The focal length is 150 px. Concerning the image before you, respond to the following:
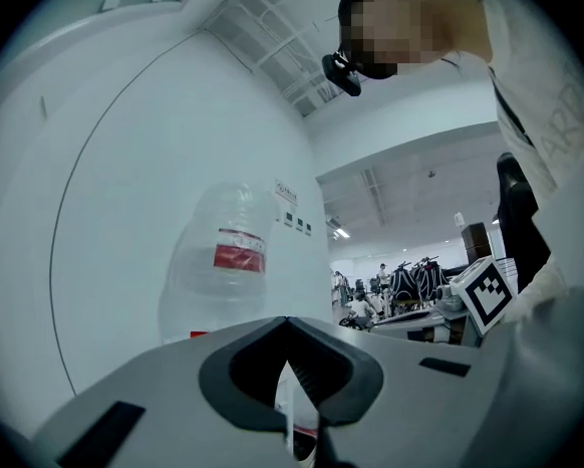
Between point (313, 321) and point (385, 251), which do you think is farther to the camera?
point (385, 251)

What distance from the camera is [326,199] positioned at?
4.436m

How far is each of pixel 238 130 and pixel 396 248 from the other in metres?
5.671

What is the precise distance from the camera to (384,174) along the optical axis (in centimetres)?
337.5

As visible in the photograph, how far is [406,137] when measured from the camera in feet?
3.728

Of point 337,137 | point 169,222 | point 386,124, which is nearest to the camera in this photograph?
point 169,222

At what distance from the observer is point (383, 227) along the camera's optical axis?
5.193 metres

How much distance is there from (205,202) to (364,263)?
5.993m

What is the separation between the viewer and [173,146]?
0.472 meters

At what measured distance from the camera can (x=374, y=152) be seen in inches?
52.63

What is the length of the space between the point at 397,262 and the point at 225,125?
19.967 feet

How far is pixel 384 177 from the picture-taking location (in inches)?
136.97

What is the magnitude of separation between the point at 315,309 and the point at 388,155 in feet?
5.458

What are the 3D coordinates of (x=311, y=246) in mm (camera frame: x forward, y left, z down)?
(1275, -167, 107)

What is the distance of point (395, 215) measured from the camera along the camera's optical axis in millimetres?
4783

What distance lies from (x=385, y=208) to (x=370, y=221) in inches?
33.96

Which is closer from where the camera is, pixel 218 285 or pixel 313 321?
pixel 313 321

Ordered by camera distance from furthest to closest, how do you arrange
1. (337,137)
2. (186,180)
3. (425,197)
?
1. (425,197)
2. (337,137)
3. (186,180)

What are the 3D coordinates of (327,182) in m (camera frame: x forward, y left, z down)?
(1.809, -0.441, -0.646)

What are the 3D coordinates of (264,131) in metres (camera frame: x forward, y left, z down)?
(1.047, 0.213, -0.803)

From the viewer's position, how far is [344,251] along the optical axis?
550.5 centimetres

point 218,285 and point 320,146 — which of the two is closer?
point 218,285

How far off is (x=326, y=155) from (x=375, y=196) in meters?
3.159
